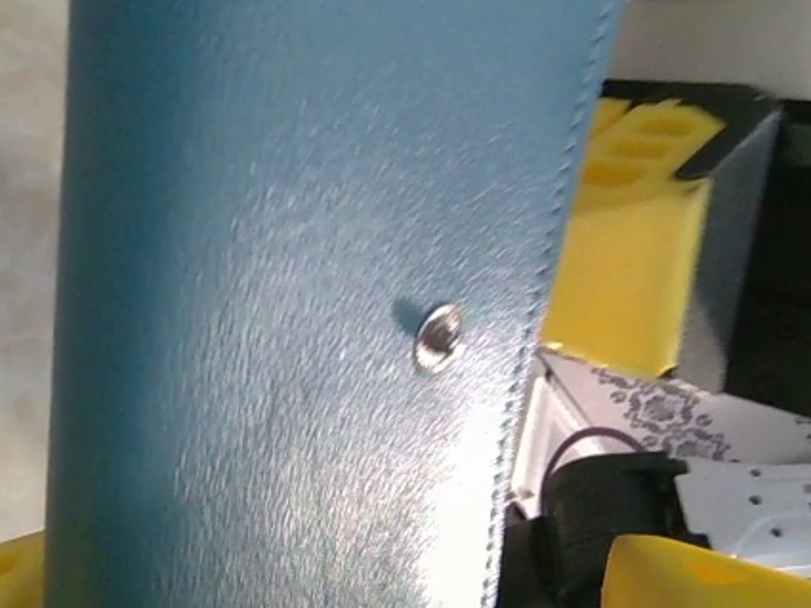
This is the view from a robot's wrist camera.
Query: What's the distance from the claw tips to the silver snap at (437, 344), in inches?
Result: Something like 1.3 in.
